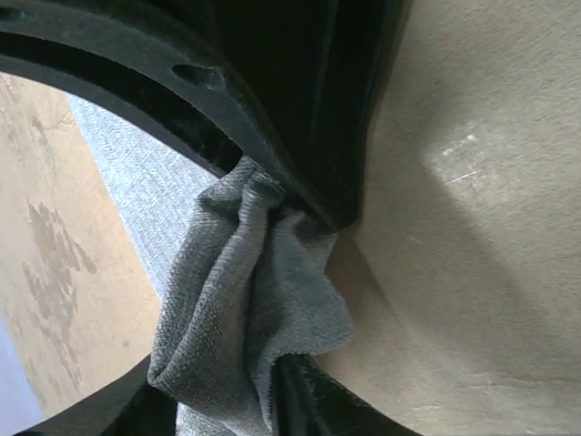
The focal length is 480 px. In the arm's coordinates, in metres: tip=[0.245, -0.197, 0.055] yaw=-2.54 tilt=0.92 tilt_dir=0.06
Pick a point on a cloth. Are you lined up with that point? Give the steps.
Cloth: pixel (245, 297)
Going straight down, the gripper lands at: (325, 304)
Offset right in the image ≈ 0.013 m (measured parallel to the ground, though from here the point appears left of the landing spot)
Offset up in the image ≈ 0.024 m
Image right, in the arm's axes = (cos(yaw), sin(yaw)) = (cos(-2.54), sin(-2.54)) = (-0.824, -0.566)
Image up, in the arm's axes = (-sin(yaw), cos(yaw)) = (0.566, -0.824)
Move = offset right × image right + offset up × image up = 0.013 × (-0.824, -0.566) + 0.024 × (0.566, -0.824) = (0.003, -0.027) m
Goal = tip + move = (0.245, -0.197) + (0.003, -0.027) = (0.248, -0.224) m
Distance to move = √(0.003² + (-0.027)²) = 0.027 m
Lined up (within 0.02 m)? 0.027 ≥ 0.02, so no
